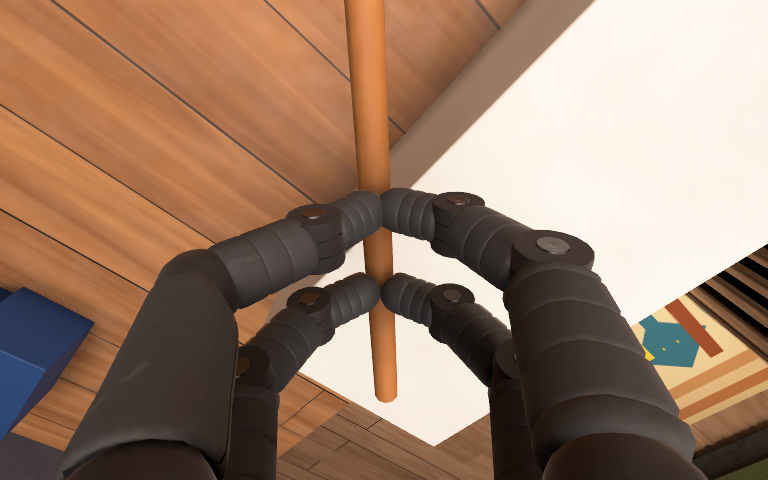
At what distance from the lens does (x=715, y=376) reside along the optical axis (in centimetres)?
161.3

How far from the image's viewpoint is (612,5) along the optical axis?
17.9 centimetres

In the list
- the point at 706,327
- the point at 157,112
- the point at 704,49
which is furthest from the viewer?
the point at 706,327

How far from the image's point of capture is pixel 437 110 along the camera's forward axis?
0.300 m

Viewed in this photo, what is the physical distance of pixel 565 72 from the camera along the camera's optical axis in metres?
0.194

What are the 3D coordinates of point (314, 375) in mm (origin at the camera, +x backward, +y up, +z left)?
(-313, -122, 63)

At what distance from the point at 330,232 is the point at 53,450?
91.82 inches

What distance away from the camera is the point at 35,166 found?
14.27 inches

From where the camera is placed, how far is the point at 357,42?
0.103 meters

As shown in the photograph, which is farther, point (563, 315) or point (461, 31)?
point (461, 31)

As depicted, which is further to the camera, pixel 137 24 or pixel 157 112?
pixel 157 112

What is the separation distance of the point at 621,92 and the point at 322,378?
12.09 inches

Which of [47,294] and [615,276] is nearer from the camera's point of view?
[615,276]

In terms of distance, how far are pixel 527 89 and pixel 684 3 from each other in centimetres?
8.3

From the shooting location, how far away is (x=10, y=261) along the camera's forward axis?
419mm

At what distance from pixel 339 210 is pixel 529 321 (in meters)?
0.061

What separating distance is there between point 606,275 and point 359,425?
1.836m

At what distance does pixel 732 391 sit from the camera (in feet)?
5.462

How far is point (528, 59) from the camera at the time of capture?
7.94 inches

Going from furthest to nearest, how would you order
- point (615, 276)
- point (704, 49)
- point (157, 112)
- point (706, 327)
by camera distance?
point (706, 327) > point (157, 112) > point (615, 276) > point (704, 49)

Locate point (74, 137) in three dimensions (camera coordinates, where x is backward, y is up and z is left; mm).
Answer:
(-348, 102, 309)

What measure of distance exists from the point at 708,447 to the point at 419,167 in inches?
106.55

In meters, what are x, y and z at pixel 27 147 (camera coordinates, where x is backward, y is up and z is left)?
(-0.353, 0.094, 0.361)
